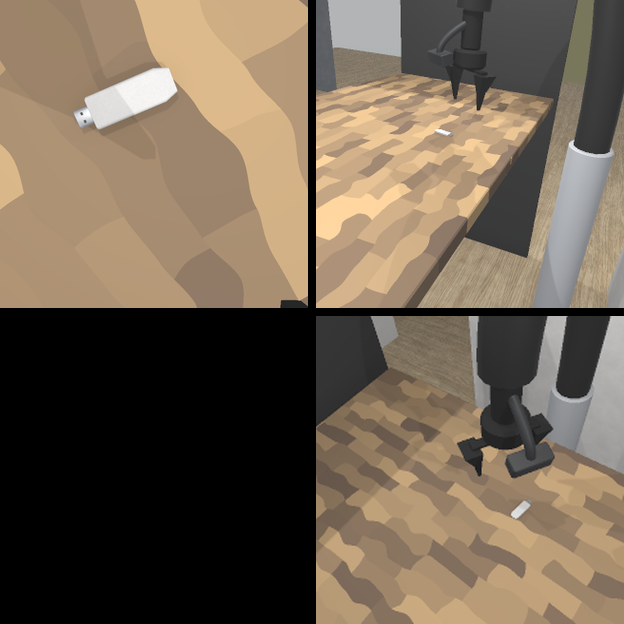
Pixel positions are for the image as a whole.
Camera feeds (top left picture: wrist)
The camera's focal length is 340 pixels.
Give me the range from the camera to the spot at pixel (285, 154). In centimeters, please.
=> Looks like 15.8 cm.
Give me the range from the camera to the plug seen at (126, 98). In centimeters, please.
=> Looks like 14.3 cm.
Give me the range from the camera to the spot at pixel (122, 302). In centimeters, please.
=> Looks like 17.1 cm.
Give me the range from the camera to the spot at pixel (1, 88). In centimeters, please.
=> Looks like 14.5 cm.
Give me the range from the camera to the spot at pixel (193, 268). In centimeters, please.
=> Looks like 16.9 cm.
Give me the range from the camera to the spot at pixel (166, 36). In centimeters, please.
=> Looks like 14.4 cm.
